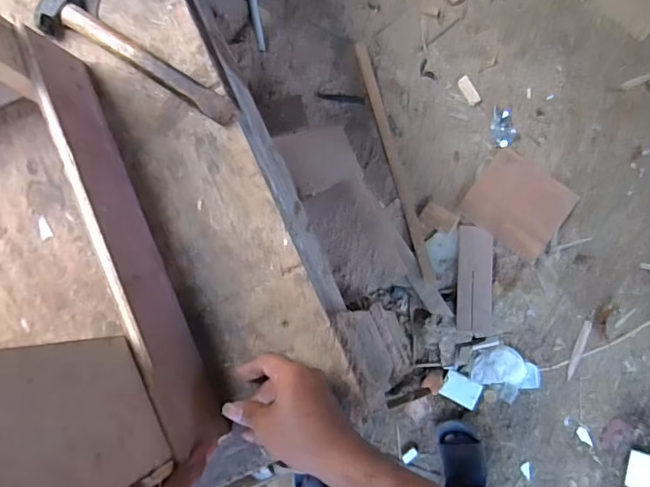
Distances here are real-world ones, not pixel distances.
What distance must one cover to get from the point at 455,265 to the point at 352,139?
17.57 inches

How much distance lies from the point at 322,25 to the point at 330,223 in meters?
0.825

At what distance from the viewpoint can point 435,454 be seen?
122.9 centimetres

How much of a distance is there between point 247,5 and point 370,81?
1.313 ft

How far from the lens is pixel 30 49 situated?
50.8cm

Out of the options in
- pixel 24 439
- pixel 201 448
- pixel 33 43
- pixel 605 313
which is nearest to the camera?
pixel 24 439

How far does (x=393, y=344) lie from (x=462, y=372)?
56.4cm

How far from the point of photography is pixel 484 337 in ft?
3.971

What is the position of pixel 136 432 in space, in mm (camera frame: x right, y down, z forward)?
(-146, 151, 409)

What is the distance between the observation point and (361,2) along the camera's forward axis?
138.6 cm

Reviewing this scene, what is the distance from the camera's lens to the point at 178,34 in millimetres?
587

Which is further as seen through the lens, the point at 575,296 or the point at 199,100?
the point at 575,296

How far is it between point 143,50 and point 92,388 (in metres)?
0.382

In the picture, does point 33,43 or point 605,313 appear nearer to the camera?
point 33,43

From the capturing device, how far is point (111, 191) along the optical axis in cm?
52.3

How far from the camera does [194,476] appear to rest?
0.432 metres

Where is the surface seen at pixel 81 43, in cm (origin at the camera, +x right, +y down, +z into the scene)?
(-27.9, -23.4, 60.7)

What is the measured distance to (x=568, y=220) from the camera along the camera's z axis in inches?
46.46

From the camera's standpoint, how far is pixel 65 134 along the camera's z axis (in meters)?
0.495

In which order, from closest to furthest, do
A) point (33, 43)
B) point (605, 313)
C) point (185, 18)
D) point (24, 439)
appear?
point (24, 439) → point (33, 43) → point (185, 18) → point (605, 313)

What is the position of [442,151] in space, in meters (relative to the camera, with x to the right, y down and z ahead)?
(0.327, -0.254, 1.283)

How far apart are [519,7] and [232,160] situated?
111.4 cm

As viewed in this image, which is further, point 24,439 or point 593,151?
point 593,151
